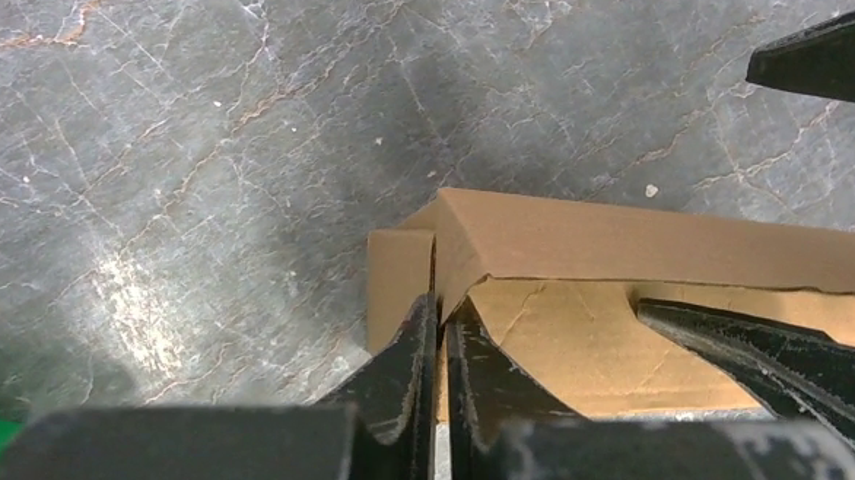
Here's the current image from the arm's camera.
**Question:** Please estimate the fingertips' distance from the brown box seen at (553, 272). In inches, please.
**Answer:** 1.6 inches

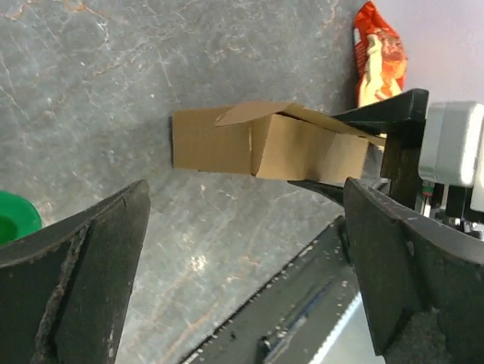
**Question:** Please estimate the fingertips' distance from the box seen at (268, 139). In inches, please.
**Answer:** 4.4 inches

